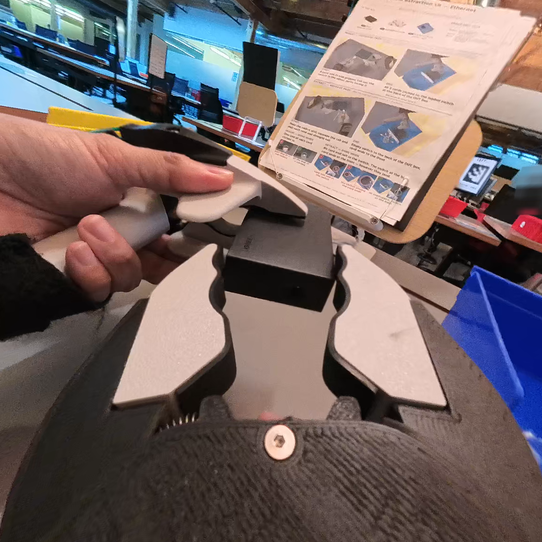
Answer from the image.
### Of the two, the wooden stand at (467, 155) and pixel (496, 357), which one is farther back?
the wooden stand at (467, 155)

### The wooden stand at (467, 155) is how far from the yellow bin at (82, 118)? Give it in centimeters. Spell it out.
sixty-three centimetres

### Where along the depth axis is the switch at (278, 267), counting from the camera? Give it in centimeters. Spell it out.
twelve centimetres

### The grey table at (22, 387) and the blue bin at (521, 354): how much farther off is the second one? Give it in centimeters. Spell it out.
eighteen centimetres

